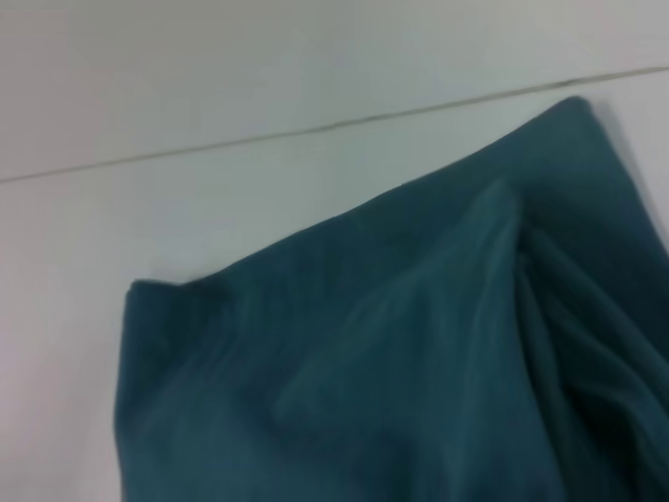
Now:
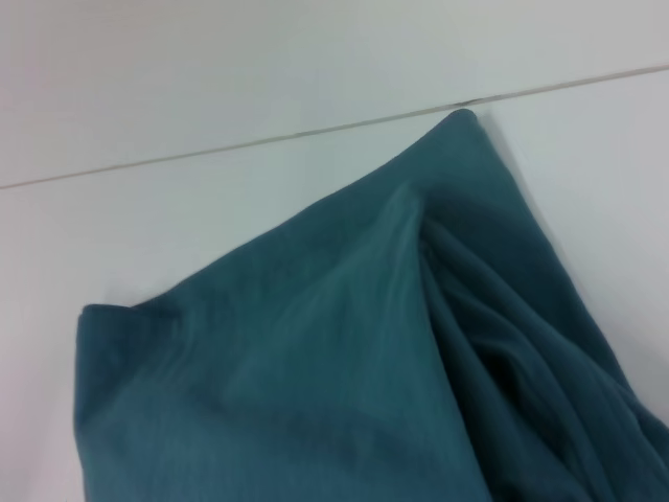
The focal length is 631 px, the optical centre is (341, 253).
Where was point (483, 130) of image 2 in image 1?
[599, 121]
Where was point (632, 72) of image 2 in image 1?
out of view
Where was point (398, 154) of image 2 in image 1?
[492, 147]
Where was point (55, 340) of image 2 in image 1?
[98, 343]
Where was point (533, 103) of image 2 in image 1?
[661, 90]
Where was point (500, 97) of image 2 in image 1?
[618, 84]
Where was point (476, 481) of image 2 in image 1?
out of view
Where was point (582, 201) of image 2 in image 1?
out of view
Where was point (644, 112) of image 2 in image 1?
out of view
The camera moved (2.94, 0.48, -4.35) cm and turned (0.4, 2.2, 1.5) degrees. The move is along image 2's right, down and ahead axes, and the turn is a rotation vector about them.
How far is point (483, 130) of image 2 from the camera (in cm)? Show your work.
Same point in image 1: (599, 121)
Lens distortion: small
Corrected for the turn = (599, 121) rotated by (-0.4, -2.2, -1.5) degrees = (567, 121)
Disparity in x = 567 − 483 = 84 px
Pixels from centre = 567 − 341 = 226 px
Depth = (focal length × move right − pixels from centre × move ahead) / disparity = (631 × 2.94 − 226 × (-4.35)) / 84 = (1855.14 − (-983.1)) / 84 = 2838.24 / 84 = 33.8 cm
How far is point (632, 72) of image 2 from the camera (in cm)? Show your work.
Same point in image 1: out of view, so can't triangulate
Depth by eye ≈ 31.9 cm
